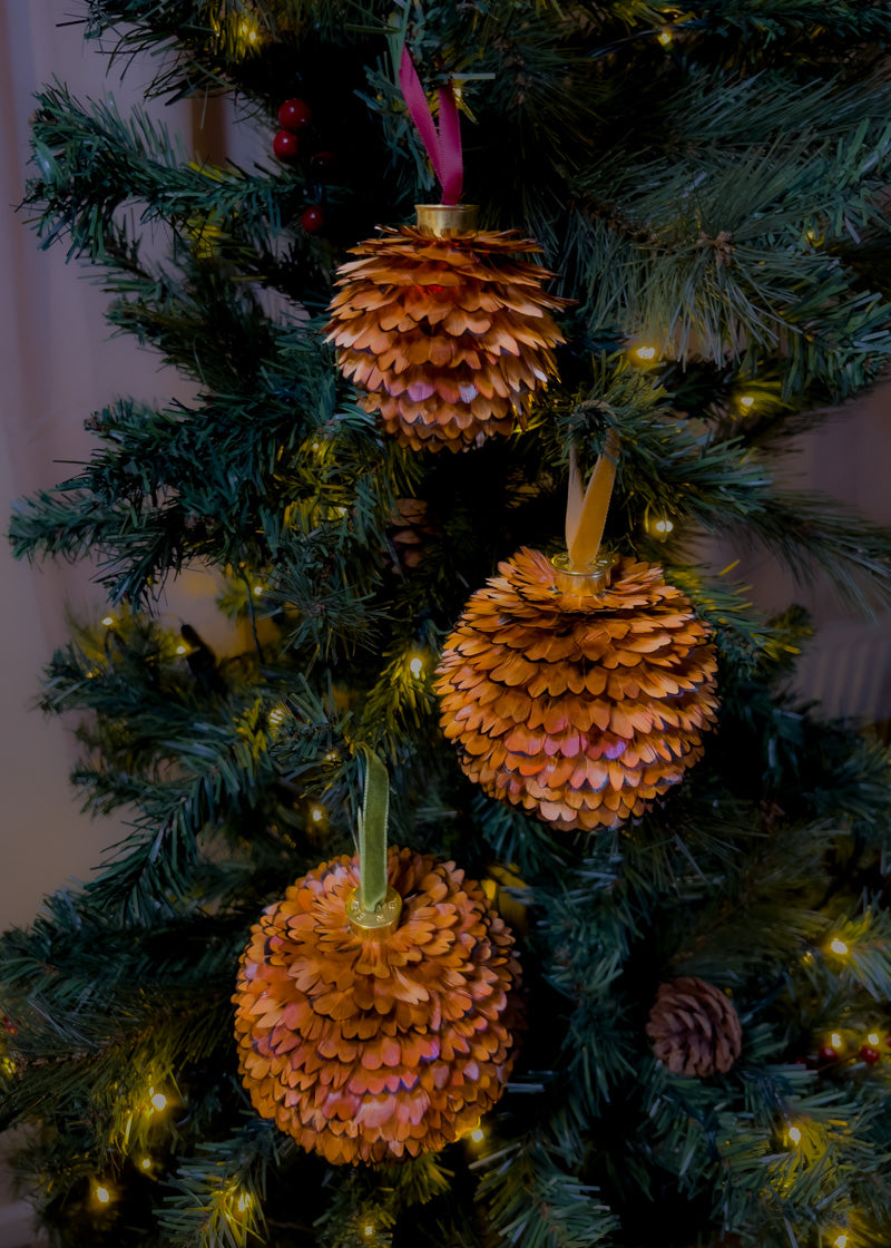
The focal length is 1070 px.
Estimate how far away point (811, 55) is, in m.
0.380
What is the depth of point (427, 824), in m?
0.493
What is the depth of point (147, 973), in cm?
44.8
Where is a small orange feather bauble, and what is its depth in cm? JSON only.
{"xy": [377, 1014], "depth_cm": 35.3}
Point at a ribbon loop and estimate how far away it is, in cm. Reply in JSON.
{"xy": [373, 832], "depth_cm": 35.0}
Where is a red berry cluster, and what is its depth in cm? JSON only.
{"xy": [293, 149], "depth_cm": 35.9}
